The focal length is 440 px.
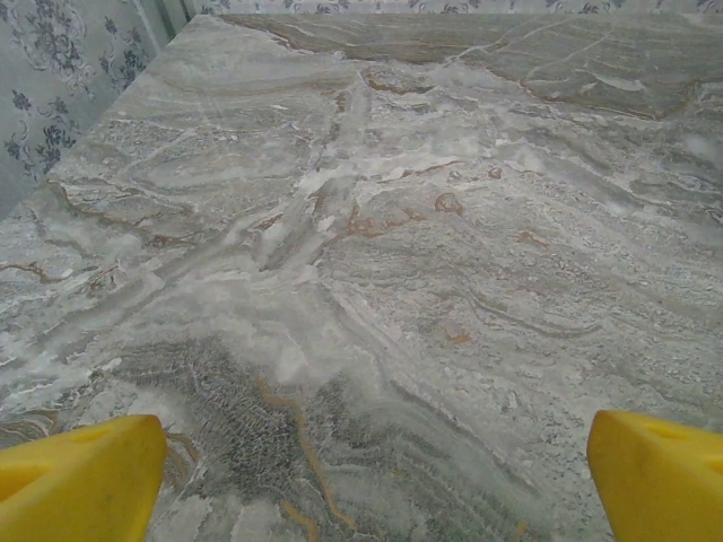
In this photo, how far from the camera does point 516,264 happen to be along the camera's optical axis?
193mm

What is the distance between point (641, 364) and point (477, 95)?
7.41 inches

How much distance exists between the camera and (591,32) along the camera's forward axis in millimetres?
318

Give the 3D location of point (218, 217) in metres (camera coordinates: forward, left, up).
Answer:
(0.225, 0.076, 0.028)

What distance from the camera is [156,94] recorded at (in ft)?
1.014

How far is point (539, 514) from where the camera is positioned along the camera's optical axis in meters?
0.133

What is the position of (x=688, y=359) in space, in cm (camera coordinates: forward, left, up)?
(16.0, -11.7, -3.2)

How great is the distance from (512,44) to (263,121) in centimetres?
18.6

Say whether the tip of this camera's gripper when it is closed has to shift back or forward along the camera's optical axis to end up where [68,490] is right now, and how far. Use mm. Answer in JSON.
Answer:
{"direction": "back", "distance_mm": 27}

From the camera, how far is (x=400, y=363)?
6.61 inches

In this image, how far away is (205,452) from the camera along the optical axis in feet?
0.500

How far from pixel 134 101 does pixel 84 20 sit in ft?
0.319

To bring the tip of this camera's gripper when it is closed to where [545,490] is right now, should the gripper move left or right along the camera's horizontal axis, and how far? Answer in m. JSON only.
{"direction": "right", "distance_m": 0.054}

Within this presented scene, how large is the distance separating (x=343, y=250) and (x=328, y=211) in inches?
1.08

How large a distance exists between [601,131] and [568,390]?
6.35 inches

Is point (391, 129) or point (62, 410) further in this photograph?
point (391, 129)

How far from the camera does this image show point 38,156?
0.992 ft

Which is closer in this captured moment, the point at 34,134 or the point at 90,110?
the point at 34,134

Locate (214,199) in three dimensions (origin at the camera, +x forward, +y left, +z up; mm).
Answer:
(234, 81, 38)

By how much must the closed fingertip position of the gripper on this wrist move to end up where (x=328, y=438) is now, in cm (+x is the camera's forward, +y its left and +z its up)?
(5.9, 1.5, -2.3)

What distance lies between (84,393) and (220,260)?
7.6 cm

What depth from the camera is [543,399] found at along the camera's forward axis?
15.5 cm

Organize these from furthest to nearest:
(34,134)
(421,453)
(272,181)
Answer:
(34,134), (272,181), (421,453)

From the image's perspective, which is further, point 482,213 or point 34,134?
point 34,134

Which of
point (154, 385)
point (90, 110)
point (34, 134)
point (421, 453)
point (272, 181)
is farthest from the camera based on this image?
point (90, 110)

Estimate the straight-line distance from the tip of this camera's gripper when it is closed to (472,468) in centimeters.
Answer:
6.6

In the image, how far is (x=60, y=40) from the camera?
1.042 feet
